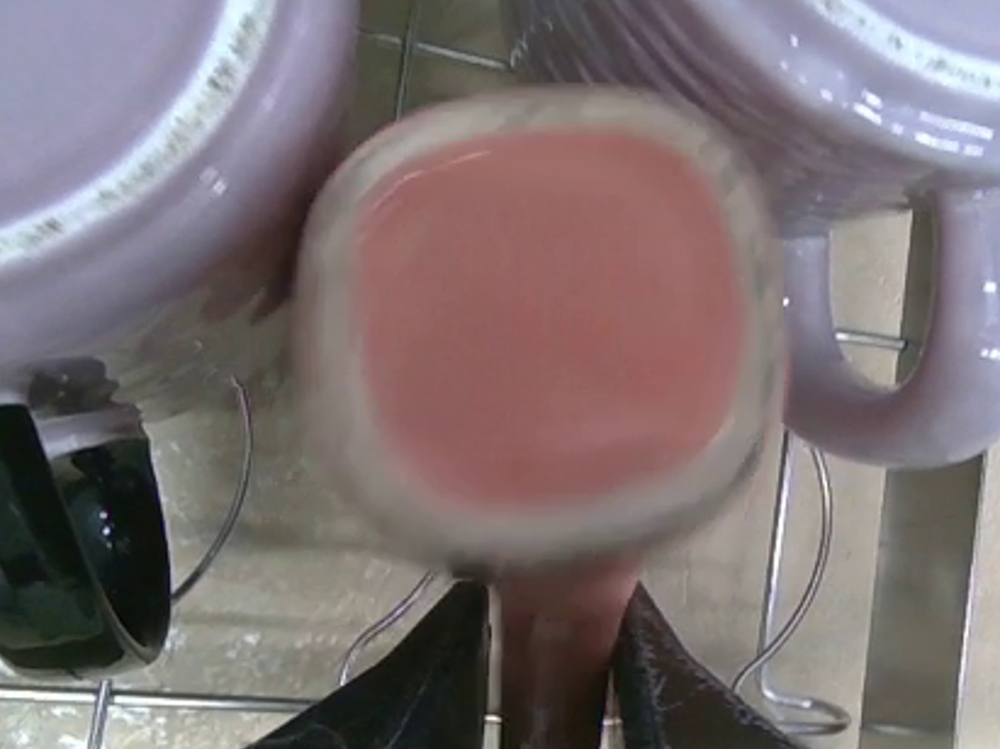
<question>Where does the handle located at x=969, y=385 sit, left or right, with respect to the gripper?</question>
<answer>right</answer>
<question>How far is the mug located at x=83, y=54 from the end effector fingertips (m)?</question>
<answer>0.096 metres</answer>
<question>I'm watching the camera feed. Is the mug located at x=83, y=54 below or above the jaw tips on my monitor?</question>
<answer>above</answer>
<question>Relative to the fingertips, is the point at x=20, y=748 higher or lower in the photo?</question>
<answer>lower</answer>
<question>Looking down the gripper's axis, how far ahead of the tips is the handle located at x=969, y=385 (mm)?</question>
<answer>8 millimetres</answer>
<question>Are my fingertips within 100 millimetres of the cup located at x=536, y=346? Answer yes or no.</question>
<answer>yes</answer>
